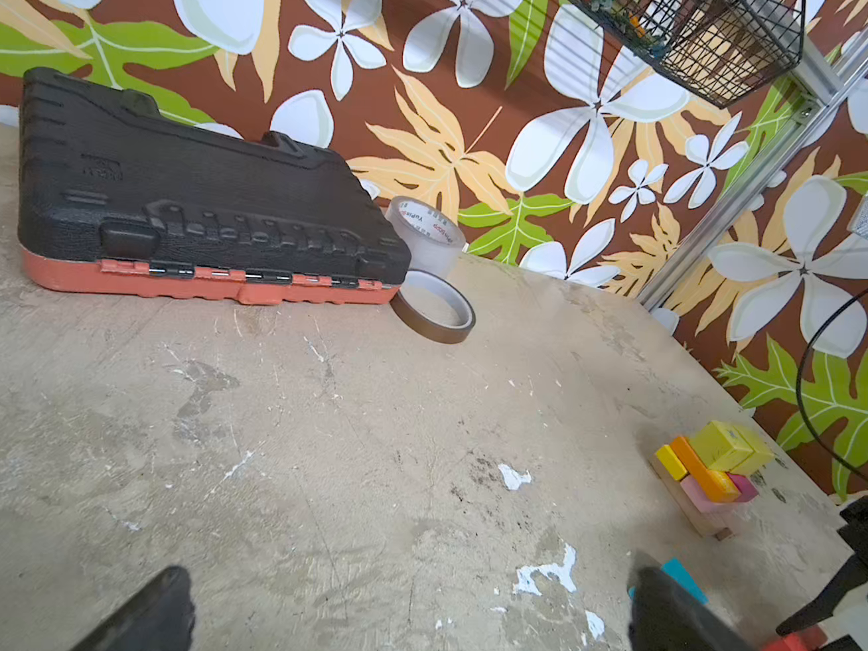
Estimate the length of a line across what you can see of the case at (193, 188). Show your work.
True size ~ 25.6 cm
Endpoints: (20, 177), (372, 201)
Apparent size = sqrt((372 - 20)**2 + (201 - 177)**2) = 353 px
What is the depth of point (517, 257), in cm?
71.0
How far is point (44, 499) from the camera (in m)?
0.192
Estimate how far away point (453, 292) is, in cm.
47.8
